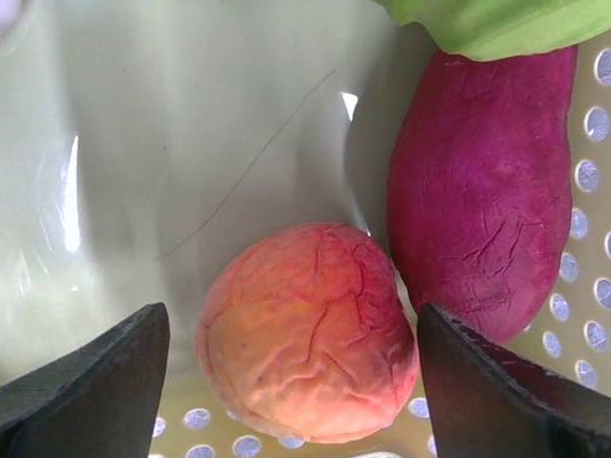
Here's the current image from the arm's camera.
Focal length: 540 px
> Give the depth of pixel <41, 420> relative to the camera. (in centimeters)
Around 7.3 cm
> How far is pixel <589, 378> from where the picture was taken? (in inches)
Around 6.3 in
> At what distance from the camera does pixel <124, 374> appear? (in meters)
Around 0.106 m
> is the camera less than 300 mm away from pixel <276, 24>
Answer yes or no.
Yes
